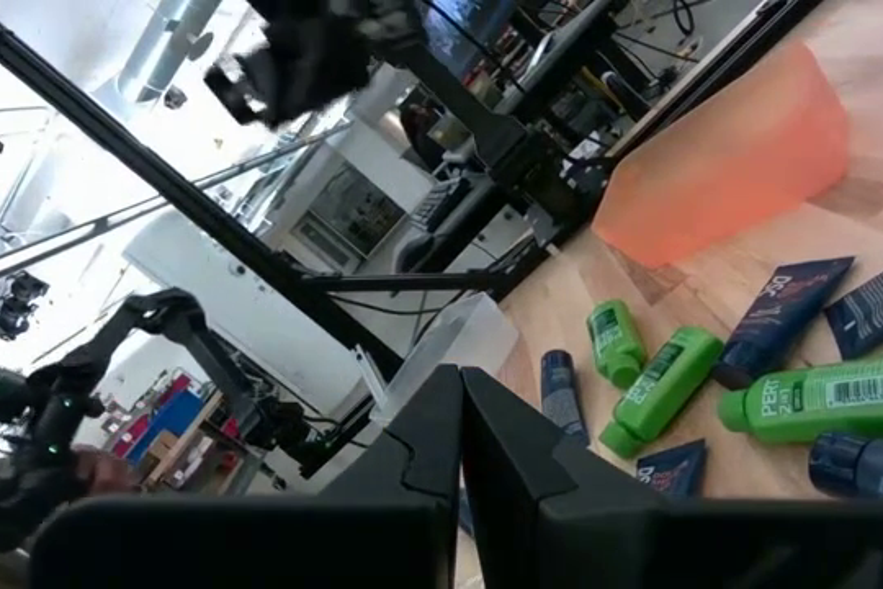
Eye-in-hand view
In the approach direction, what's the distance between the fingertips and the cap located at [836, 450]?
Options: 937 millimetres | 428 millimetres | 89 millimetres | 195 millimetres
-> 89 millimetres
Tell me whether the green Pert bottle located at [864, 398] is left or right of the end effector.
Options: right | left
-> right
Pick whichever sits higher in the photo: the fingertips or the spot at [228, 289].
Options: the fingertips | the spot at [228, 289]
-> the spot at [228, 289]
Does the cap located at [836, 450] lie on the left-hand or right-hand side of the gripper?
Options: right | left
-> right
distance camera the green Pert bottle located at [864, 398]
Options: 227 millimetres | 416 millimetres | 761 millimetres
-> 227 millimetres
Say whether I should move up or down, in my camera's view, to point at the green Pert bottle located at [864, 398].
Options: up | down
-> down
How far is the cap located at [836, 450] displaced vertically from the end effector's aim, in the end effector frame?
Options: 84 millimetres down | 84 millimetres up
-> 84 millimetres down
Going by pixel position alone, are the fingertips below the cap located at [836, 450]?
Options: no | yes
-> no
